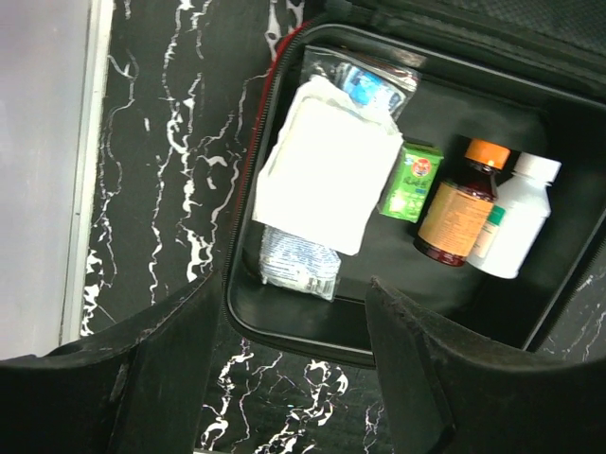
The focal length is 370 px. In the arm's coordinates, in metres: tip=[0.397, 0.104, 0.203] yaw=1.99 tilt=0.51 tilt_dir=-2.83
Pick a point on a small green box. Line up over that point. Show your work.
Small green box: pixel (413, 174)
Where the gripper would land: (284, 191)
Offset right in the image ≈ 0.102 m
Offset up in the image ≈ 0.007 m
Image right, in the arm's axes = (cos(yaw), sin(yaw)) = (cos(1.99), sin(1.99)) = (-0.407, 0.913)
Image up, in the arm's axes = (-sin(yaw), cos(yaw)) = (-0.913, -0.407)
Move = offset right * image right + offset up * image up = 0.102 * (-0.407, 0.913) + 0.007 * (-0.913, -0.407) = (-0.048, 0.090) m
New position = tip + move = (0.397, 0.104) + (-0.048, 0.090) = (0.349, 0.194) m
Length of the move = sqrt((-0.048)^2 + 0.090^2) = 0.102 m
Lined up before the move (within 0.02 m)? 0.102 >= 0.02, so no
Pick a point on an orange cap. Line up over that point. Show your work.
Orange cap: pixel (493, 155)
Where the gripper would land: (284, 191)
Offset right in the image ≈ 0.158 m
Offset up in the image ≈ 0.024 m
Image right, in the arm's axes = (cos(yaw), sin(yaw)) = (cos(1.99), sin(1.99)) = (-0.407, 0.913)
Image up, in the arm's axes = (-sin(yaw), cos(yaw)) = (-0.913, -0.407)
Move = offset right * image right + offset up * image up = 0.158 * (-0.407, 0.913) + 0.024 * (-0.913, -0.407) = (-0.086, 0.134) m
New position = tip + move = (0.397, 0.104) + (-0.086, 0.134) = (0.311, 0.238) m
Length of the move = sqrt((-0.086)^2 + 0.134^2) = 0.159 m
Lined up before the move (within 0.02 m)? 0.159 >= 0.02, so no
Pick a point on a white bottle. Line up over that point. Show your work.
White bottle: pixel (521, 212)
Where the gripper would land: (284, 191)
Offset right in the image ≈ 0.185 m
Offset up in the image ≈ -0.020 m
Image right, in the arm's axes = (cos(yaw), sin(yaw)) = (cos(1.99), sin(1.99)) = (-0.407, 0.913)
Image up, in the arm's axes = (-sin(yaw), cos(yaw)) = (-0.913, -0.407)
Move = offset right * image right + offset up * image up = 0.185 * (-0.407, 0.913) + (-0.020) * (-0.913, -0.407) = (-0.057, 0.177) m
New position = tip + move = (0.397, 0.104) + (-0.057, 0.177) = (0.340, 0.281) m
Length of the move = sqrt((-0.057)^2 + 0.177^2) = 0.186 m
Lined up before the move (within 0.02 m)? 0.186 >= 0.02, so no
